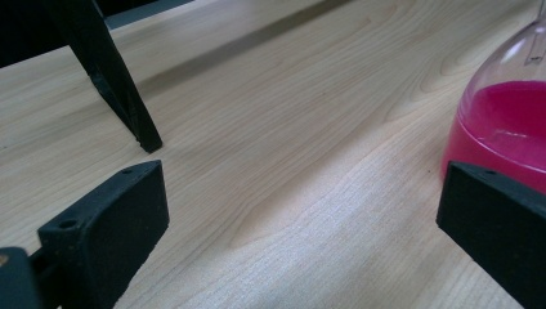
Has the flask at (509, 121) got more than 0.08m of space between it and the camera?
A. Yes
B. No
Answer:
A
